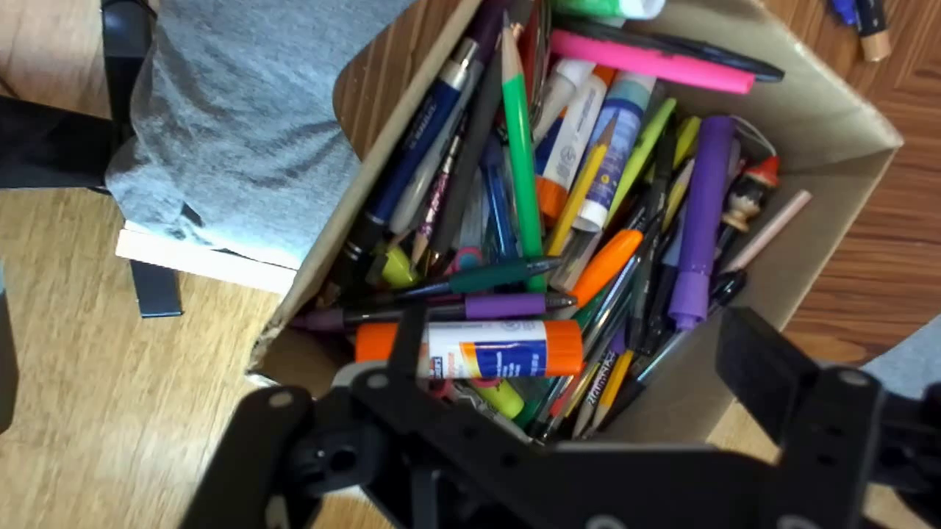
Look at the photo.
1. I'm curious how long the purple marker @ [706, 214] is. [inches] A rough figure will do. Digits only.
5
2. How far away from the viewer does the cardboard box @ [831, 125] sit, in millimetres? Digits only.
259
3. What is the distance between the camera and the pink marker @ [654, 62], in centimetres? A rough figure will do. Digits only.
23
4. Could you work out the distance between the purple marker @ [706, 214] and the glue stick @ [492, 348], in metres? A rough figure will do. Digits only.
0.14
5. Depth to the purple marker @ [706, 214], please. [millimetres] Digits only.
284
